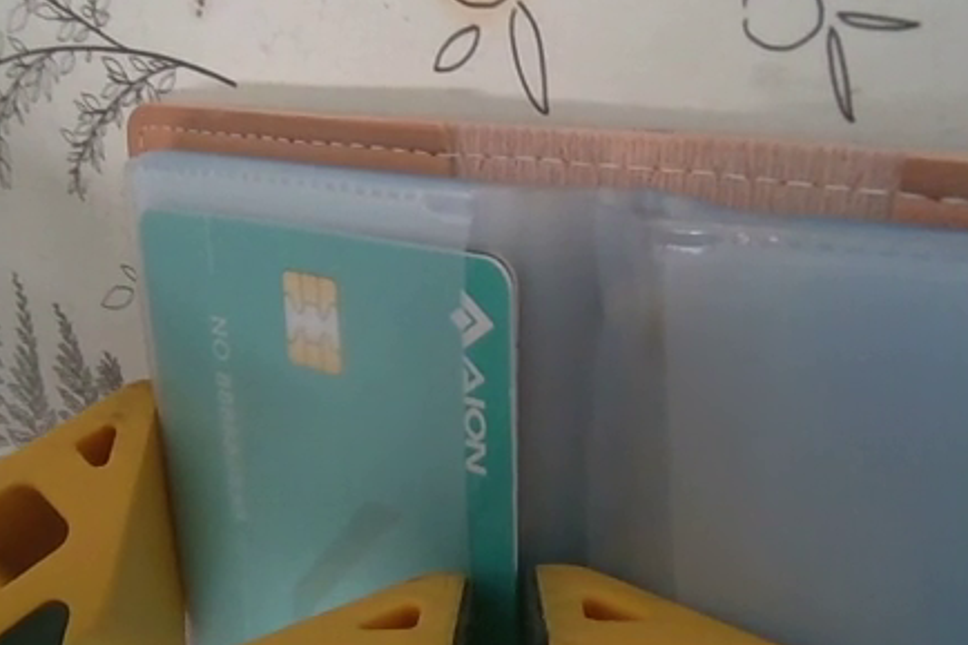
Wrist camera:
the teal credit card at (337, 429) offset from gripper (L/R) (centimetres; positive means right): -1.8
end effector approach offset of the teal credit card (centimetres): 1.2
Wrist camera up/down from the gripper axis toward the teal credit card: up
